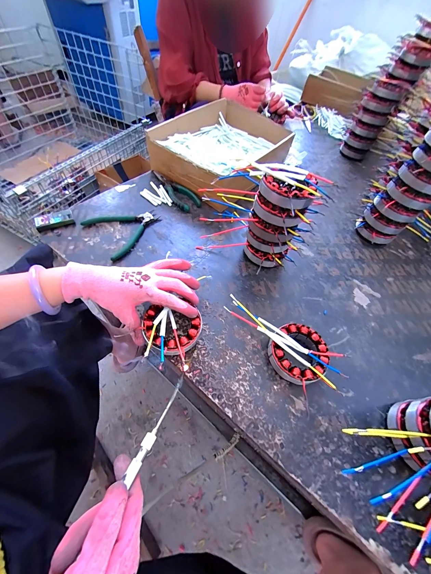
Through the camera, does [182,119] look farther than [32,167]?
No

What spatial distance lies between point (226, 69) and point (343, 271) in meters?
0.89

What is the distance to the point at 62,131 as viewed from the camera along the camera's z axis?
4.543ft

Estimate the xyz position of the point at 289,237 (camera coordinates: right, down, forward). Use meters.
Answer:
(0.127, -0.086, 0.394)

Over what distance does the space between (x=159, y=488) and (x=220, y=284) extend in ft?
2.14

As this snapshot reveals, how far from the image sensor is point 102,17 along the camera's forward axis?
127.1cm

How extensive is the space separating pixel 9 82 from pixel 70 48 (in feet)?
1.11

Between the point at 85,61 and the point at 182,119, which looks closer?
the point at 182,119

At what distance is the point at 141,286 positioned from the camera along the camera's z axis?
1.029 feet

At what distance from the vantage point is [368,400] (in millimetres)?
337

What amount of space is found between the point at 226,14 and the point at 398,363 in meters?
1.27

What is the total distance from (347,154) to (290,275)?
577 mm

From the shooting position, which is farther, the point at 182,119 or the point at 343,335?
the point at 182,119

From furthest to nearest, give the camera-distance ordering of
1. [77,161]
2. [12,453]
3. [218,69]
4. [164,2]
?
[77,161] → [218,69] → [164,2] → [12,453]

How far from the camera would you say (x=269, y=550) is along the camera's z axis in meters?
0.62

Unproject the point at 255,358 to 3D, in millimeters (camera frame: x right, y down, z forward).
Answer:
(61, 112, 353)

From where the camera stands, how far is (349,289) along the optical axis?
45.0cm

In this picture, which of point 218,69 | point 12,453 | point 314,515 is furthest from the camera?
point 218,69

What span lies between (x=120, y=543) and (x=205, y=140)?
2.489 feet

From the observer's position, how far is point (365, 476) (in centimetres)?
28.5

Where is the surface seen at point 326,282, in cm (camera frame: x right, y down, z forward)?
(22.1, -0.9, 45.5)

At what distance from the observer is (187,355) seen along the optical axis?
0.34 m

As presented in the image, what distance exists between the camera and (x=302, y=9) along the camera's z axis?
1.36m
